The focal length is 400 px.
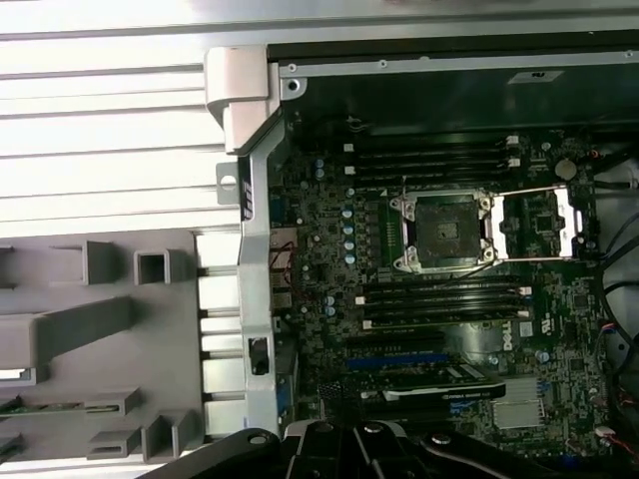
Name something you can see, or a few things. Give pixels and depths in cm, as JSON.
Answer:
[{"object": "socket", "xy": [440, 232], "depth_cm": 36.1}]

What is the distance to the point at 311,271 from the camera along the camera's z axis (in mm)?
359

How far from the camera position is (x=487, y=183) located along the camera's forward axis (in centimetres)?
36.4

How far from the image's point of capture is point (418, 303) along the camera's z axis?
360 mm

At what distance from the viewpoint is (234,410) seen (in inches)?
14.73

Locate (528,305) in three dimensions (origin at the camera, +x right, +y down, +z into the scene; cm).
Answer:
(19.3, 5.7, 36.1)

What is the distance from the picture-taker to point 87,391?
0.37 metres

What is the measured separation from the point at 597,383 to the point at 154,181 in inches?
18.05

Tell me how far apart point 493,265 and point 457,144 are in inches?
4.60

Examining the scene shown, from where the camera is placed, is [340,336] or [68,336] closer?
[68,336]

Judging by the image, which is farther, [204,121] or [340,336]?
[204,121]

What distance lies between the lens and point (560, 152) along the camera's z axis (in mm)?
368

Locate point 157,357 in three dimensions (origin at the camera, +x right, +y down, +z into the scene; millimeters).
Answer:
(-151, 107, 370)

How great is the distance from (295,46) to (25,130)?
1.046 feet

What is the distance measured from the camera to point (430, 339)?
36.0 centimetres

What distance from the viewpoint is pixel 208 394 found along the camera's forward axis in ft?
1.24

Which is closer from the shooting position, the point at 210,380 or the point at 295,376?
the point at 295,376

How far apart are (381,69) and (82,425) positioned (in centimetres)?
39.7
